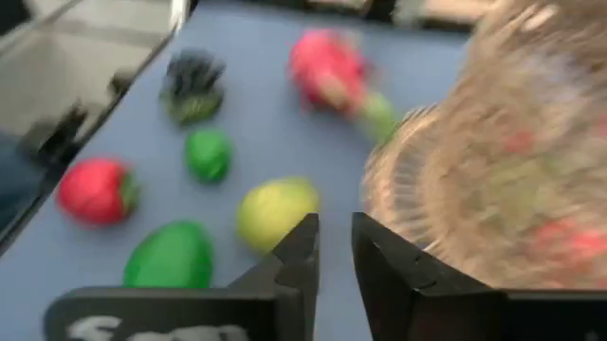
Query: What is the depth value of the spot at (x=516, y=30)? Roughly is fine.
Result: It's roughly 21 centimetres from the lens.
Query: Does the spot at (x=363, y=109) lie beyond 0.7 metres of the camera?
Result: no
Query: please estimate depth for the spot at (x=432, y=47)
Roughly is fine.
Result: 56 centimetres.
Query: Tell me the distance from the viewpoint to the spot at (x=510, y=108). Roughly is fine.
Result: About 20 centimetres from the camera.
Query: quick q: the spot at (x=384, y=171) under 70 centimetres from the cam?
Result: yes
